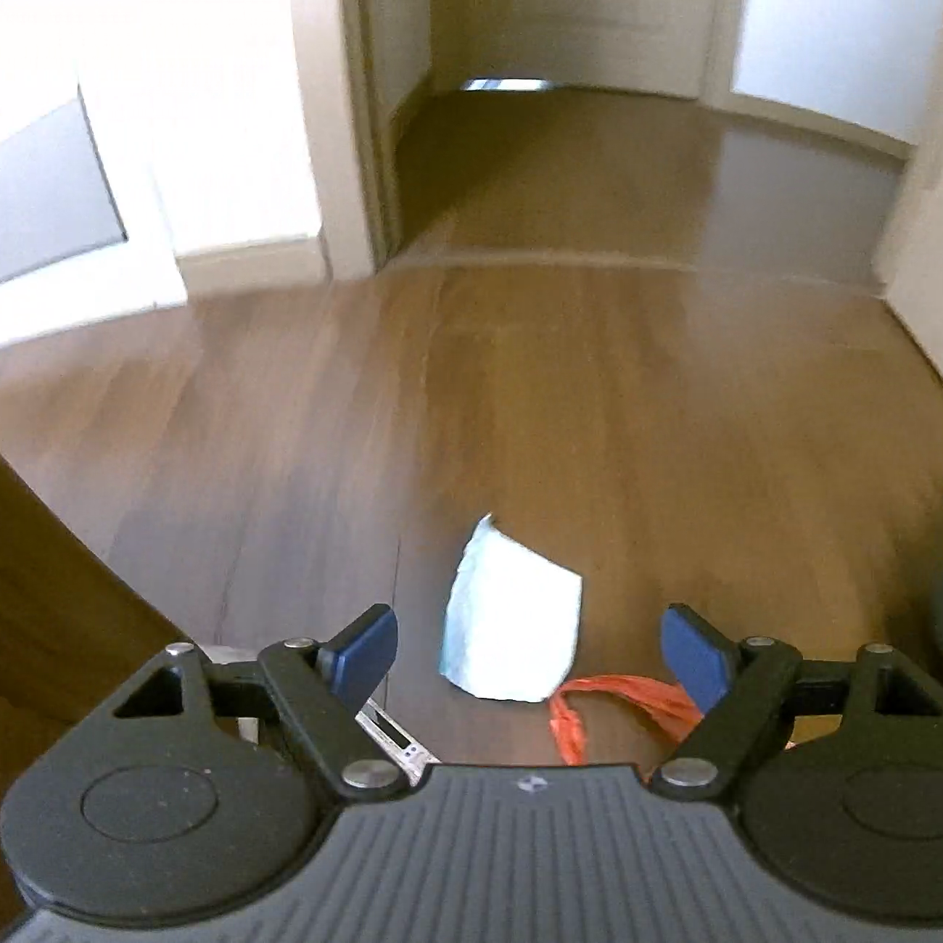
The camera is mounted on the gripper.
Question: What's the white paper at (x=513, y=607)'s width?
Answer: Something like 8.8 cm.

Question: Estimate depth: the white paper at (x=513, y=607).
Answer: The camera is 35.4 cm from the white paper at (x=513, y=607).

